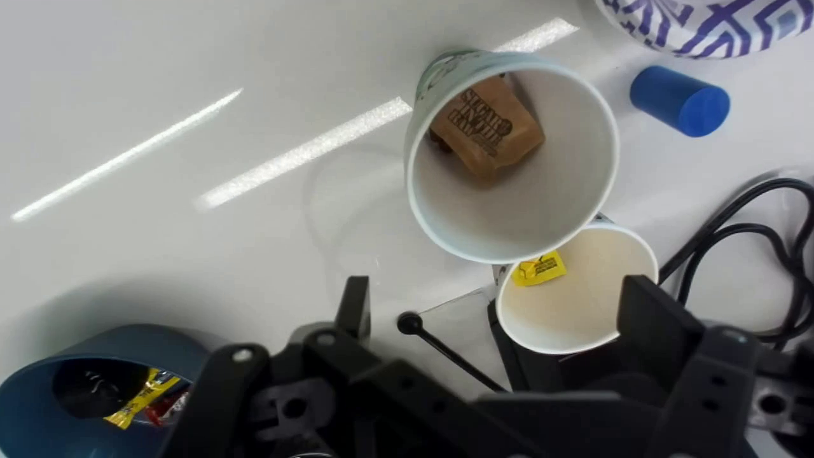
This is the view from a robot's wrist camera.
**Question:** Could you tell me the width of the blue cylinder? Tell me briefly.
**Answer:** About 3.1 cm, judging by the image.

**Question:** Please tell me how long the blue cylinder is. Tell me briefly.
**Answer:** Maybe 6.2 cm.

